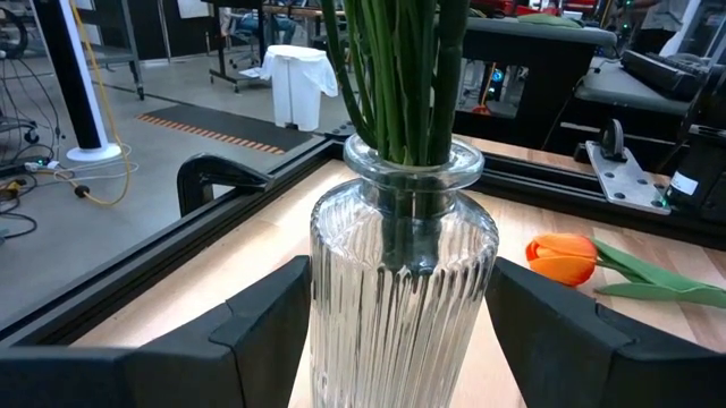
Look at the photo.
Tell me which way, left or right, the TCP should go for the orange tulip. Right
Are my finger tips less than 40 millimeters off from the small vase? Yes
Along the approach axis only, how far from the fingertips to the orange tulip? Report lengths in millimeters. 123 millimeters
